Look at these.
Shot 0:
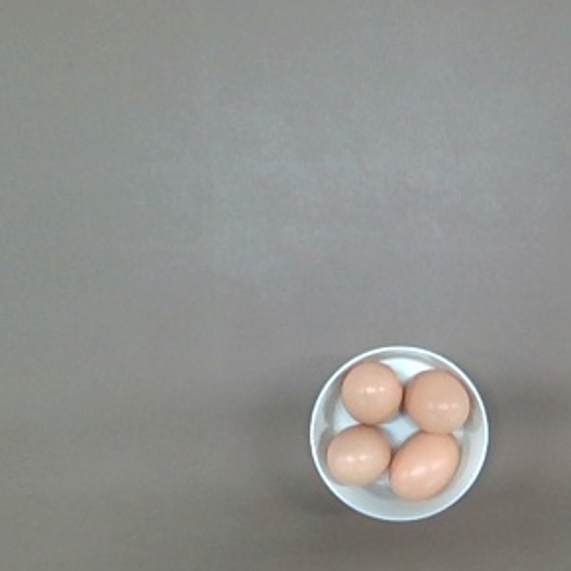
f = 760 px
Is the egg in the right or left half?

Right

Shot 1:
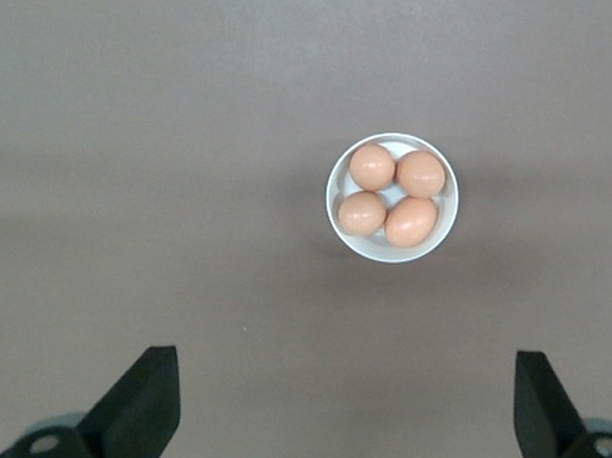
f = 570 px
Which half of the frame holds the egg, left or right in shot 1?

Right

